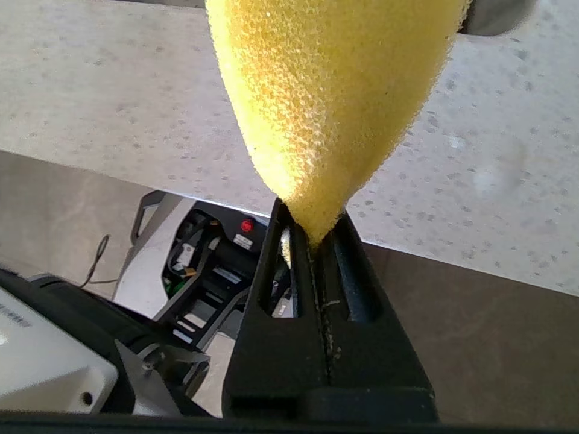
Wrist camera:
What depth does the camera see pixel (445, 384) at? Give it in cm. 106.8 centimetres
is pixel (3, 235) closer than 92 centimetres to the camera nope
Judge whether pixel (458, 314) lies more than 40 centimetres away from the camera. yep
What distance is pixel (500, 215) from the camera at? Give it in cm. 19.2 centimetres
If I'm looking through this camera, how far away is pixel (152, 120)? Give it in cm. 22.8 centimetres
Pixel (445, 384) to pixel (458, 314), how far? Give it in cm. 20.4 centimetres
